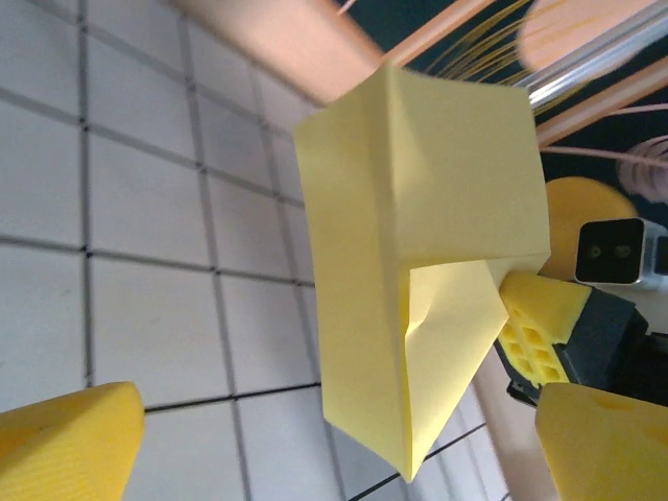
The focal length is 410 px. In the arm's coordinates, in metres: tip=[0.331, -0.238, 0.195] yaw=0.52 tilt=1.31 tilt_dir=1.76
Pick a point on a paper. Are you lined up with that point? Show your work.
Paper: at (423, 185)
Going straight down, the gripper lands at: (10, 495)
Error right in the picture ≈ 0.055 m
Error up in the picture ≈ 0.117 m
Picture right, in the arm's axes = (cos(yaw), sin(yaw)) = (cos(0.52), sin(0.52)) = (0.868, 0.497)
Picture up, in the arm's axes = (-sin(yaw), cos(yaw)) = (-0.497, 0.868)
Move = error right * picture right + error up * picture up = 0.055 * (0.868, 0.497) + 0.117 * (-0.497, 0.868) = (-0.010, 0.129) m
Target = tip + move = (0.331, -0.238) + (-0.010, 0.129) = (0.321, -0.109) m
Distance to move = sqrt((-0.010)^2 + 0.129^2) = 0.129 m
Lined up (within 0.02 m)? 0.129 >= 0.02, so no
